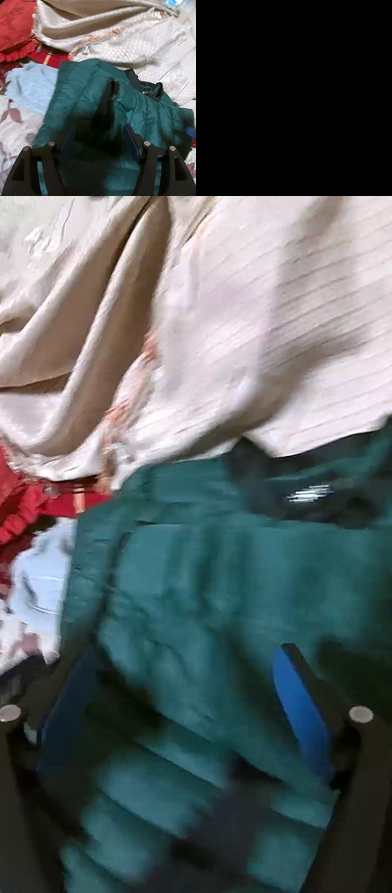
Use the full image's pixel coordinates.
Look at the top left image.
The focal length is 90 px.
Range to the dark green quilted jacket @ (87,96)? I need it in cm.
18.2 cm
For the log: distance between the light blue cloth @ (32,84) and the surface at (153,146)? I need it in cm.
26.7 cm
Distance of the rumpled cream bedspread @ (145,45) relative to the surface at (140,147)? I need it in cm.
29.5 cm
